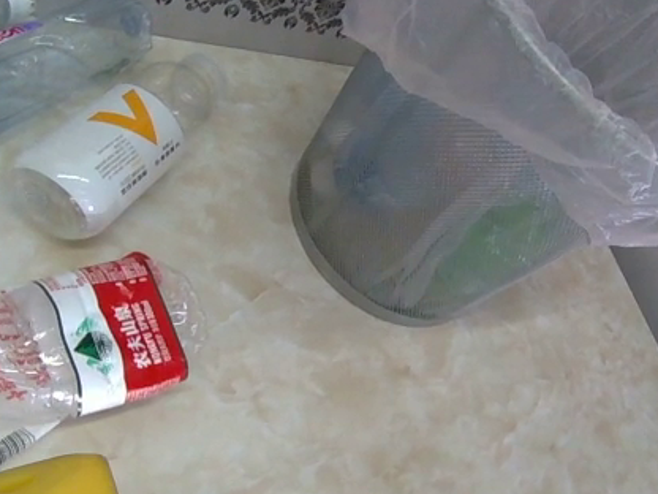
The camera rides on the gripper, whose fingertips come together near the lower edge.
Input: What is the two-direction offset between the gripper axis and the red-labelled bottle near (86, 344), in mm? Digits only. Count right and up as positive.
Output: -186, -116
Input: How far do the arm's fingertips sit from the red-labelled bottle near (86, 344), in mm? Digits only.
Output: 306
